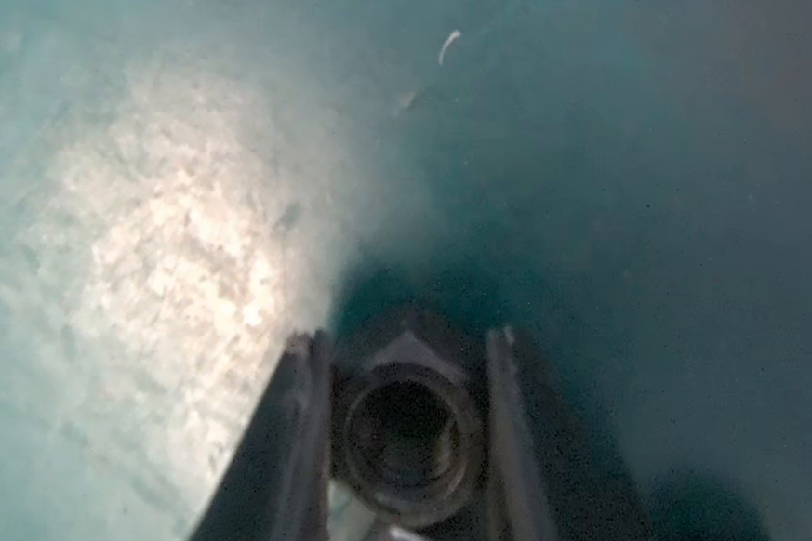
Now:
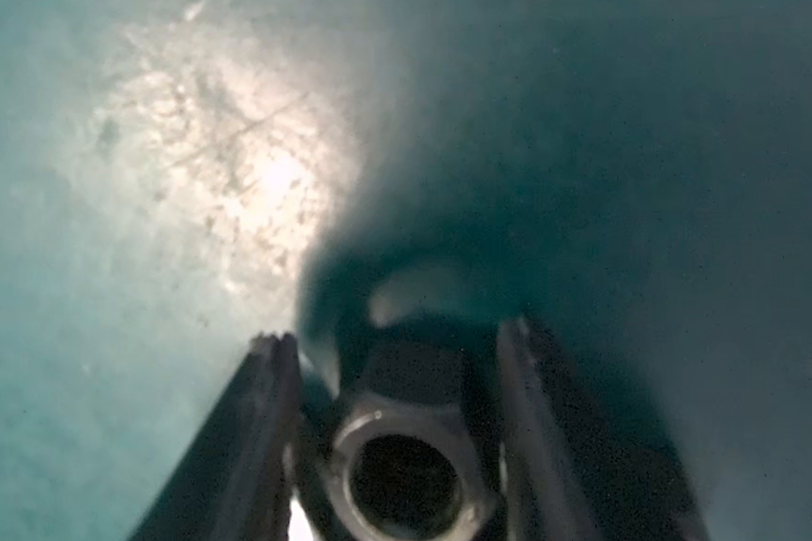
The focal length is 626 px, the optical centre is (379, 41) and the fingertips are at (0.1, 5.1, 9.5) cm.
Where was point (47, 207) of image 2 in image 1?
[206, 284]
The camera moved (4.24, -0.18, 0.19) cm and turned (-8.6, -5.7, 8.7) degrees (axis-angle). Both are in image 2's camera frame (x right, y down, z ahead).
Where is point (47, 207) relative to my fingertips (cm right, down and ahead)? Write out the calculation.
In image 1: (206, 284)
Lens distortion: small
With the camera's turn undone = (206, 284) rotated by (8.6, 5.7, -8.7) degrees = (307, 195)
Shift in x = 307 − 47 = 260 px
Pixels from centre = 307 − 379 = -72 px
Depth = (focal length × move right − pixels from centre × move ahead) / shift = (626 × 4.24 − (-72) × 0.19) / 260 = (2654.24 − (-13.68)) / 260 = 2667.92 / 260 = 10.3 cm
Right of the camera ≈ -5.5 cm
Down from the camera ≈ 2.5 cm
Offset = (right, down, depth) − fingertips = (-5.5, 2.5, 10.3) − (0.1, 5.1, 9.5) = (-5.6, -2.6, 0.8) cm
Between the fingers? no
